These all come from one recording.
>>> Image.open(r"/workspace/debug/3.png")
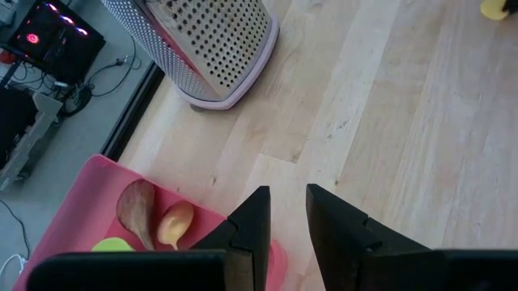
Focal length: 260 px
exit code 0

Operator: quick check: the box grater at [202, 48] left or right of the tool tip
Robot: left
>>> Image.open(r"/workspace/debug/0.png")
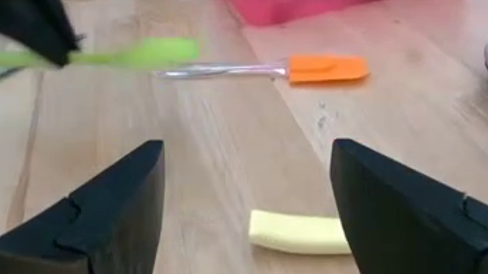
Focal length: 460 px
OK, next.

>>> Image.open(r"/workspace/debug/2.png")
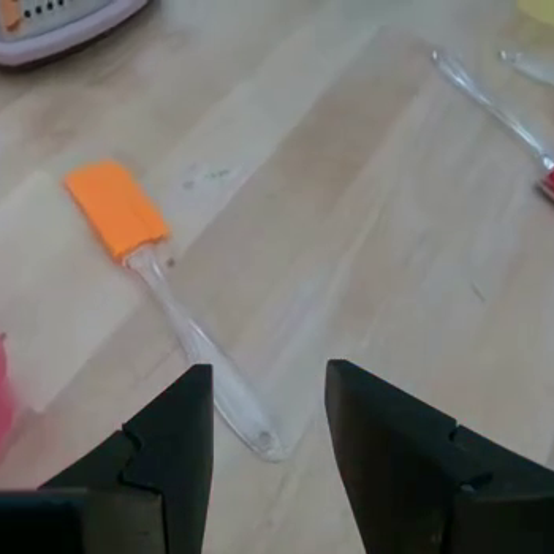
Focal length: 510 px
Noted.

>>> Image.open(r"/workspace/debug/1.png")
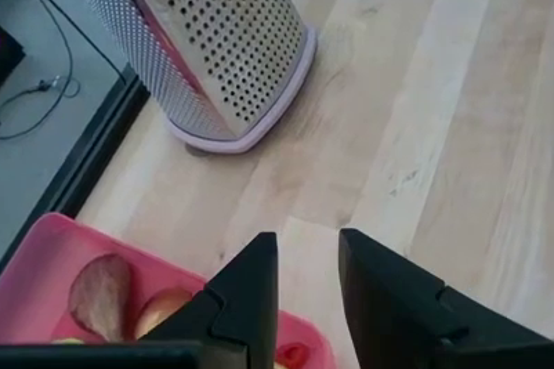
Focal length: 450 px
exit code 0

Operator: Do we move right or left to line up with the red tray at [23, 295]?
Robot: left
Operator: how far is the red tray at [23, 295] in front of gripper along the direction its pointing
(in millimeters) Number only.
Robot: 224
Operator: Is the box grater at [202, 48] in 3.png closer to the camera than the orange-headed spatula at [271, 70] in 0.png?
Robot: yes
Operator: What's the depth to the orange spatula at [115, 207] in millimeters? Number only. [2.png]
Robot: 269
